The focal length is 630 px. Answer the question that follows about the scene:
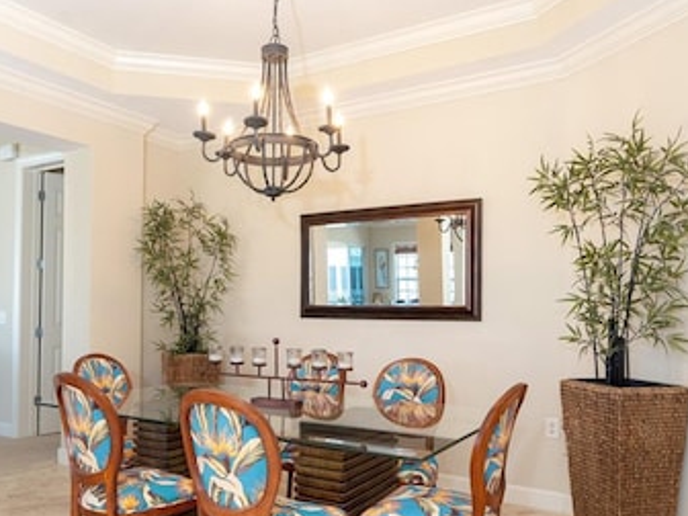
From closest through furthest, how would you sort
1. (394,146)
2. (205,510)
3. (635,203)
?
(205,510) < (635,203) < (394,146)

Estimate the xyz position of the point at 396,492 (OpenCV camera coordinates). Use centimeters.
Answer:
(20, 91, 238)

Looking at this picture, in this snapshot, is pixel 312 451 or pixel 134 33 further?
pixel 134 33

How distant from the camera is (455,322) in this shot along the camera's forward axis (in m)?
4.02

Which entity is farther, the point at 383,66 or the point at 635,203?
the point at 383,66

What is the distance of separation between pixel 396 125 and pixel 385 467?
98.6 inches

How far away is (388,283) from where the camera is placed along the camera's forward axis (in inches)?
167

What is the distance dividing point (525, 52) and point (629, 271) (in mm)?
1420

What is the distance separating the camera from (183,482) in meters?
2.38

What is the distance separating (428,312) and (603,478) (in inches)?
61.9

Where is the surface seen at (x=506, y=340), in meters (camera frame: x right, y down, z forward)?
(0.97, 0.51, 3.85)

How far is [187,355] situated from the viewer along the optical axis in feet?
14.4

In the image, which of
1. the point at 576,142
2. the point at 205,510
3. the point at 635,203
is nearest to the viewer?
the point at 205,510

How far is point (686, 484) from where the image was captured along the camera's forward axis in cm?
288

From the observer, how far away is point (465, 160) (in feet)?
13.4

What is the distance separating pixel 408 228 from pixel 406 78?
92 centimetres

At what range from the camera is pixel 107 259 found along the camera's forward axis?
451 cm

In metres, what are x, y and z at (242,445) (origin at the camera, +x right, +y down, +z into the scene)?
(-0.30, 0.56, 1.79)

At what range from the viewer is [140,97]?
4269mm

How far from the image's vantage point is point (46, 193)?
5471mm

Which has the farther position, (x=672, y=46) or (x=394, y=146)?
(x=394, y=146)

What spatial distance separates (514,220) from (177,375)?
8.10 feet

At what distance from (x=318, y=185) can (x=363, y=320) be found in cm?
103
